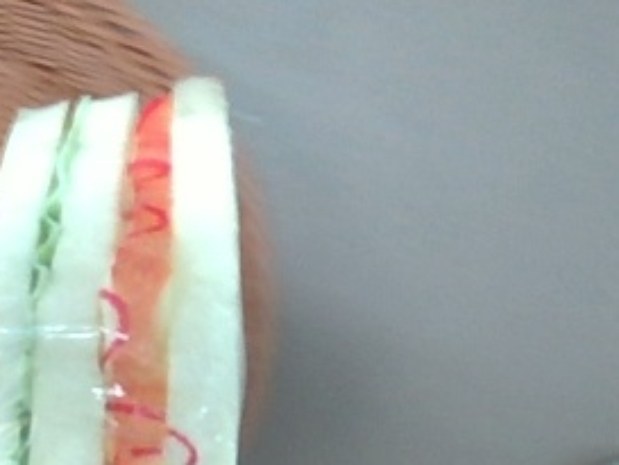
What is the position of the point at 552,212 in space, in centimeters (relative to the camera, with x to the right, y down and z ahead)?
(10.4, -0.7, 41.1)

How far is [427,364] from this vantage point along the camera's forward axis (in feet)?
1.35

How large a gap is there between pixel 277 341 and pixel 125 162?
0.793 ft

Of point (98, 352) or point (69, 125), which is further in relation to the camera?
point (69, 125)

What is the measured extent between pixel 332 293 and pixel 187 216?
24.8 cm

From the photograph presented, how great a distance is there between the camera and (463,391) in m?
0.41

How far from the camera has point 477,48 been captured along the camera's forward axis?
401 mm

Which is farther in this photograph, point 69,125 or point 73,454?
point 69,125

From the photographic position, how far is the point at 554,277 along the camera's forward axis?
16.30 inches

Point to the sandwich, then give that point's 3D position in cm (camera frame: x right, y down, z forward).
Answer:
[100,409], at (-3.2, 2.8, 13.3)

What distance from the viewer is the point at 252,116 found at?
39.2cm

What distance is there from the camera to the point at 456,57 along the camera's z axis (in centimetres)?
40.1

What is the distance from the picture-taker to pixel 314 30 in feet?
1.29

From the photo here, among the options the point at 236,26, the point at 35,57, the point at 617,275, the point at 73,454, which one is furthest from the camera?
the point at 617,275

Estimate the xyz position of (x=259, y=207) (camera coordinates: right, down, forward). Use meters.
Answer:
(-0.023, -0.010, 0.396)

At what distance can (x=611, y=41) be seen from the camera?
0.41 metres

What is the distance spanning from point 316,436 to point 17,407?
0.943 ft
